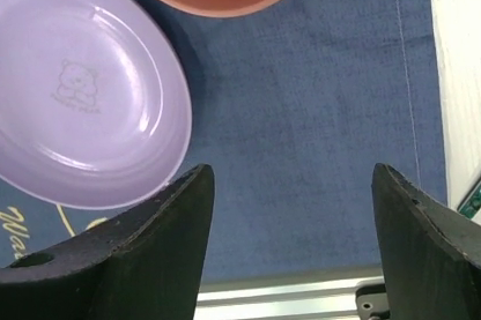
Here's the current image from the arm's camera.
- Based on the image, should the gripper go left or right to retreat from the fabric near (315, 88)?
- left
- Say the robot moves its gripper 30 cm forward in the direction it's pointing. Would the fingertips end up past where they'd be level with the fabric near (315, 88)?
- yes
